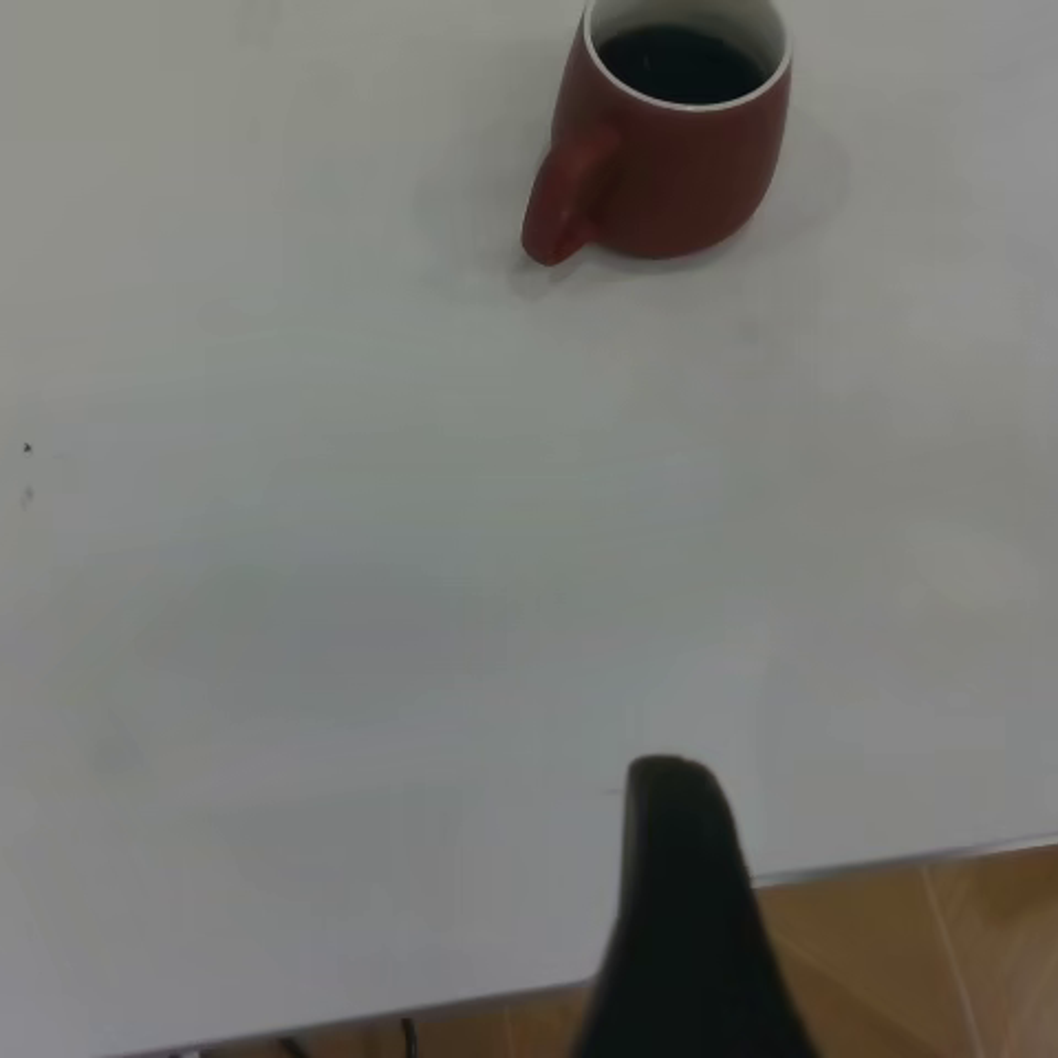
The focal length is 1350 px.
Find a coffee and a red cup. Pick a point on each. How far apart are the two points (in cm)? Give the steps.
Coffee: at (673, 65), depth ≈ 54.3 cm
Red cup: at (644, 177), depth ≈ 51.5 cm
Difference across the image ≈ 5.4 cm
Depth difference = 54.3 - 51.5 = 2.8 cm
Distance = √(difference across the image² + depth difference²) = √(5.4² + 2.8²) = 6.1 cm
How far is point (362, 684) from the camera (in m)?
0.499
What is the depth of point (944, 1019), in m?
1.326
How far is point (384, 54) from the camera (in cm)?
60.8
